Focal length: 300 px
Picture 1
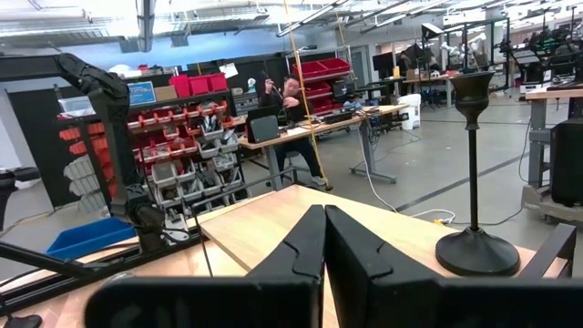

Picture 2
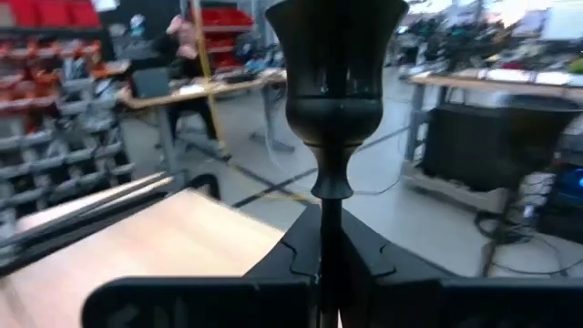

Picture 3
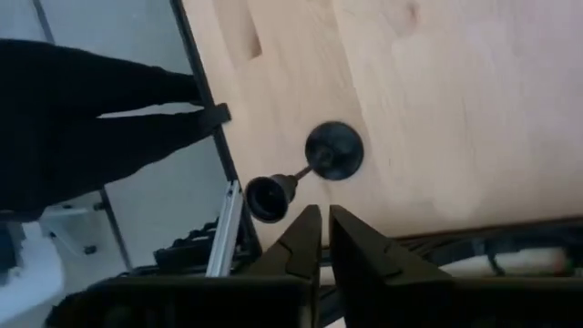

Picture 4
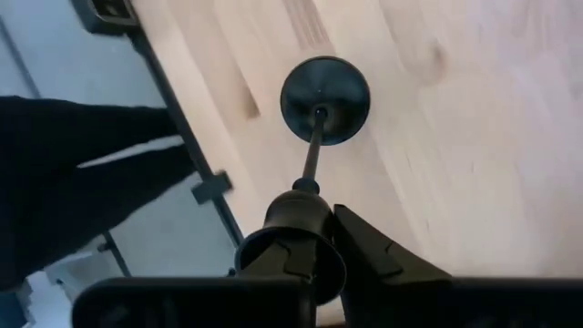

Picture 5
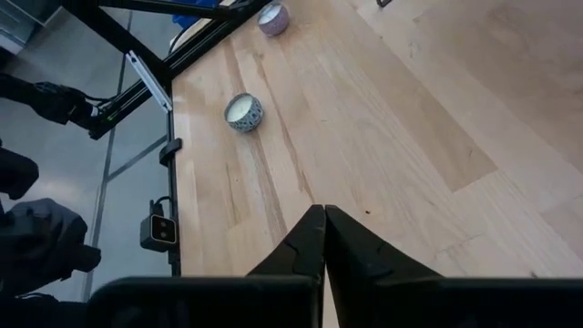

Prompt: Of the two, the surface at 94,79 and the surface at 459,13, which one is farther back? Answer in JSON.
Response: {"value": "surface at 94,79"}

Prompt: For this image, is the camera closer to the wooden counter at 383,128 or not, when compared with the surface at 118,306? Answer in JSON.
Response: {"value": false}

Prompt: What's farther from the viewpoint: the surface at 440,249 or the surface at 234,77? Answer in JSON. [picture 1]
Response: {"value": "surface at 234,77"}

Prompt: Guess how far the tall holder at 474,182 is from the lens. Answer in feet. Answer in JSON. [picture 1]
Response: {"value_ft": 0.9}

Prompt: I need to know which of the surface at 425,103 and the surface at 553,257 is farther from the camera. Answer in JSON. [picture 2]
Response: {"value": "surface at 425,103"}

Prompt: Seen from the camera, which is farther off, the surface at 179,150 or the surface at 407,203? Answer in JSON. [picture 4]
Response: {"value": "surface at 179,150"}

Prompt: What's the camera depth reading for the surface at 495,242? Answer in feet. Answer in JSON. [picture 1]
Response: {"value_ft": 0.9}

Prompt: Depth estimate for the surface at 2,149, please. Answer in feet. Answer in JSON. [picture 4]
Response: {"value_ft": 1.9}

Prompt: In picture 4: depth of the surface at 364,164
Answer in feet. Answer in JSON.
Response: {"value_ft": 0.9}

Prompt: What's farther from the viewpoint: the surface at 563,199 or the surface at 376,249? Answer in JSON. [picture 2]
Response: {"value": "surface at 563,199"}

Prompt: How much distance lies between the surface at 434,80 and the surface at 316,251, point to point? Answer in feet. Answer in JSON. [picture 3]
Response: {"value_ft": 0.9}

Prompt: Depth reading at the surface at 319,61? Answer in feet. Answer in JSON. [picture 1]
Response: {"value_ft": 17.8}

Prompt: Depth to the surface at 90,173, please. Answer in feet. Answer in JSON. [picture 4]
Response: {"value_ft": 2.4}

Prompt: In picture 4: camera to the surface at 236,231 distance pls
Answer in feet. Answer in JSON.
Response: {"value_ft": 1.2}

